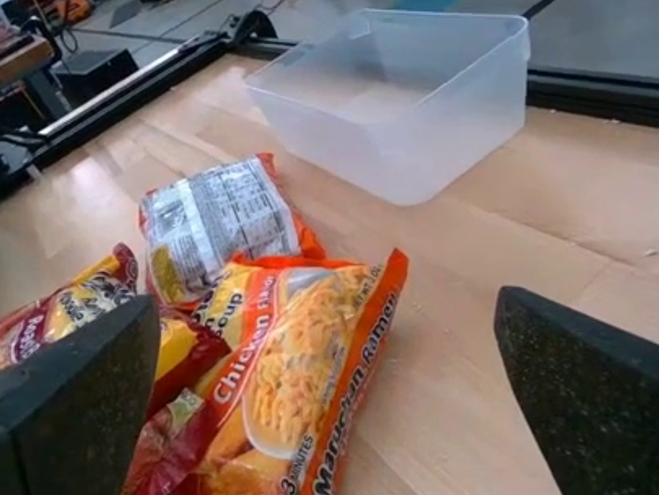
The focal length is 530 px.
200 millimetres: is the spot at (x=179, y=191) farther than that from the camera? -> Yes.
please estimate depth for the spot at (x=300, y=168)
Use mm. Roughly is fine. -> 421 millimetres.
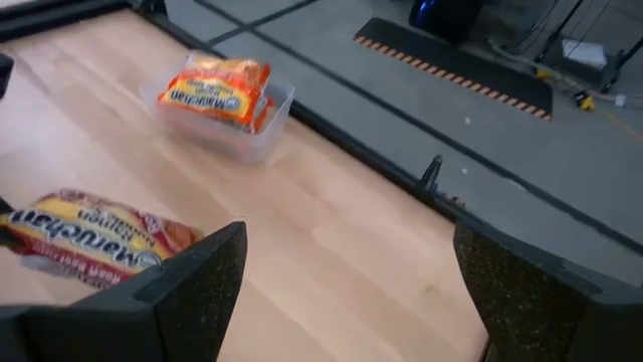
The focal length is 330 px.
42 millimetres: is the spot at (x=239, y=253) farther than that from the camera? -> Yes.
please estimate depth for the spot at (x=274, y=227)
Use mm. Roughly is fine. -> 412 millimetres.
